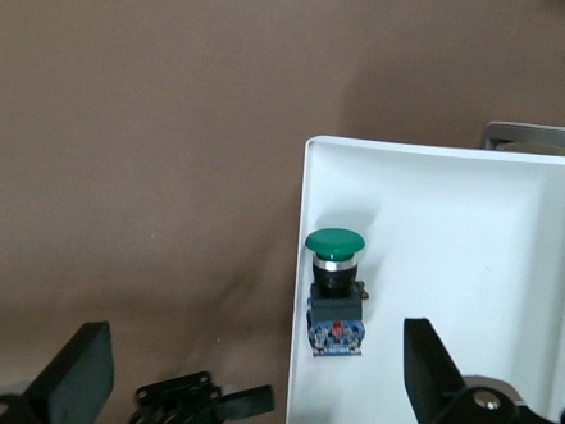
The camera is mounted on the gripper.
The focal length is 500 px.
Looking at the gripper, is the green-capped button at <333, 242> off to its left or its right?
Pretty sure it's right.
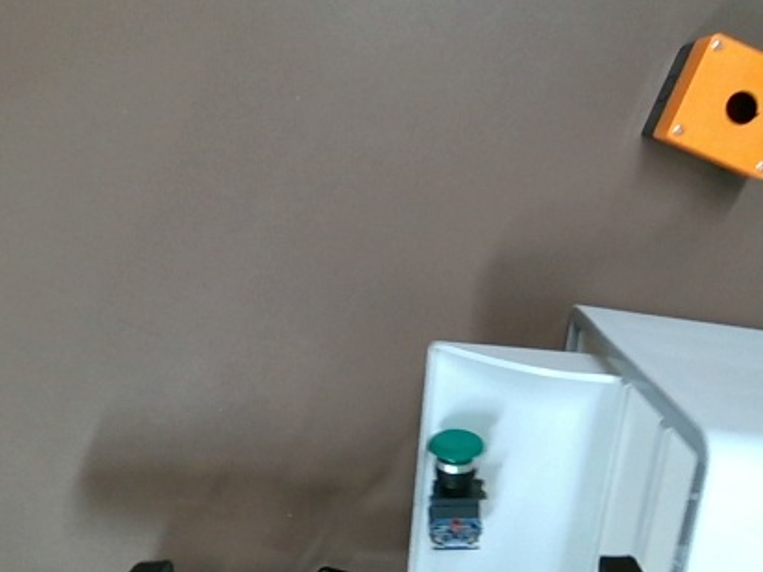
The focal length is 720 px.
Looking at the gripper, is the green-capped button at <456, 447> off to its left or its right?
Pretty sure it's right.
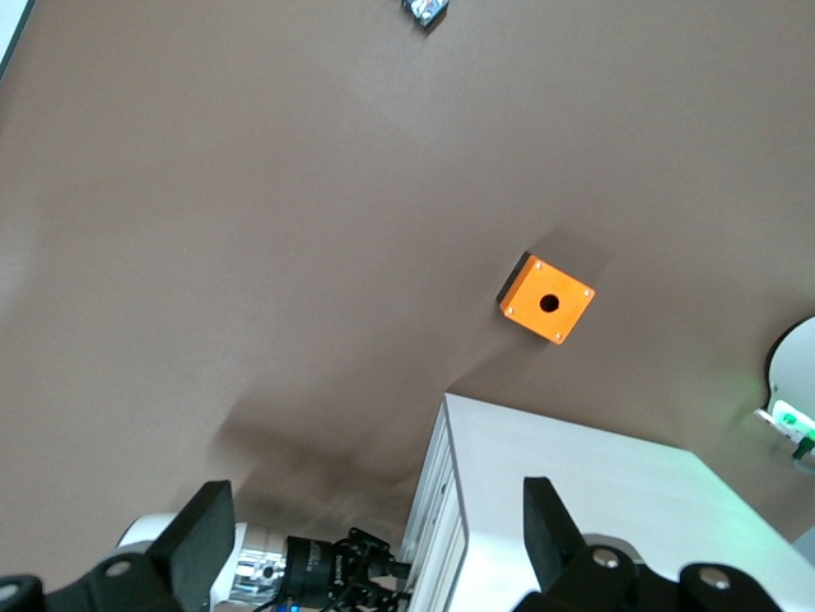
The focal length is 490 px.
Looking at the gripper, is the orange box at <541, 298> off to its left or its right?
Pretty sure it's right.
